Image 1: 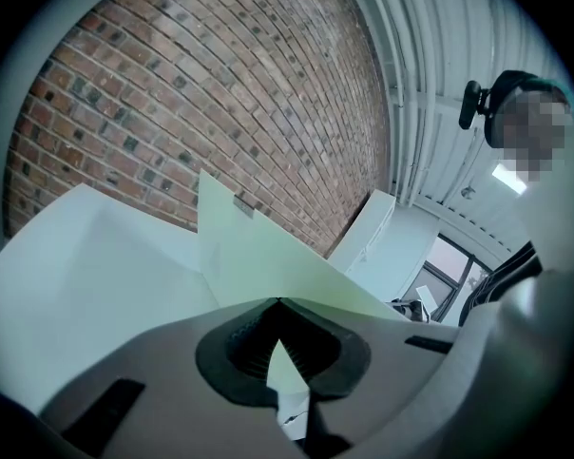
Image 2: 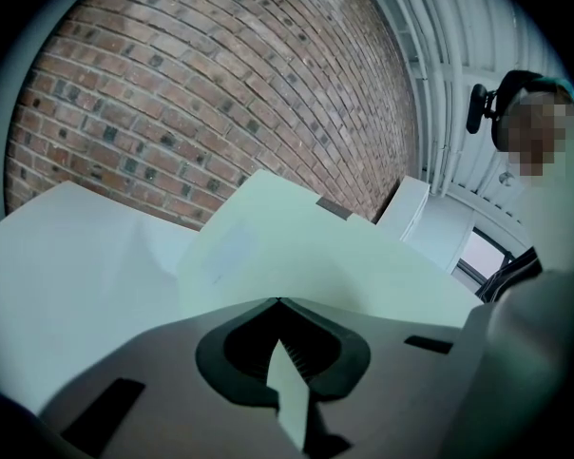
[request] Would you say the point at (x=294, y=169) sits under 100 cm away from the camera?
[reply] Yes
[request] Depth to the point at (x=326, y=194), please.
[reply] ~74.5 cm
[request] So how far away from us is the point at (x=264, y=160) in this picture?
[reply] ~47.6 cm
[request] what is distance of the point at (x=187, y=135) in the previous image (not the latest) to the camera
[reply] ~34.1 cm
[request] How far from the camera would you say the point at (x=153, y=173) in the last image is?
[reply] ~30.1 cm
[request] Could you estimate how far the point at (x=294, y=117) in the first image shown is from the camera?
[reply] ~53.8 cm
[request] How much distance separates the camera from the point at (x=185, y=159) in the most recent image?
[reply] ~33.8 cm
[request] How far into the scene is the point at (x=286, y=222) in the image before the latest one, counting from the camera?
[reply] ~86.6 cm
